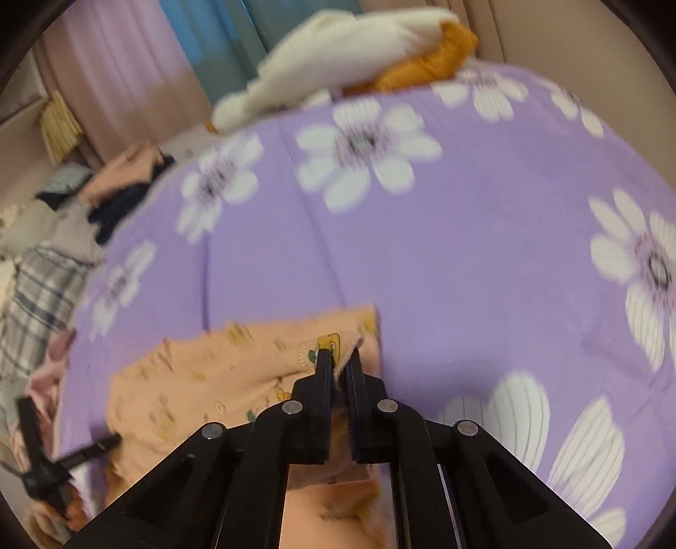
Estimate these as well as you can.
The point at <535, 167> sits ten inches from the camera.
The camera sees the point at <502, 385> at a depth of six inches.
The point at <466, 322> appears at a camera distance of seven inches.
